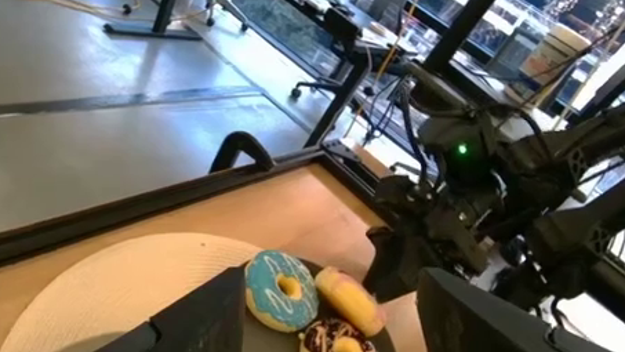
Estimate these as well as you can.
The range from the camera to the spot at (82, 320) is 0.34 m.
The range from the camera to the spot at (98, 17) is 2.84 m.
The range from the camera to the spot at (155, 72) is 2.66 m.
The range from the camera to the spot at (375, 120) is 3.44 m.
The range from the camera to the spot at (133, 144) is 2.00 m.
The range from the camera to the spot at (71, 160) is 1.71 m.
The camera sees the spot at (144, 39) at a depth of 2.93 m.
The real-world distance between the spot at (82, 320) and the spot at (144, 39) is approximately 2.93 m.
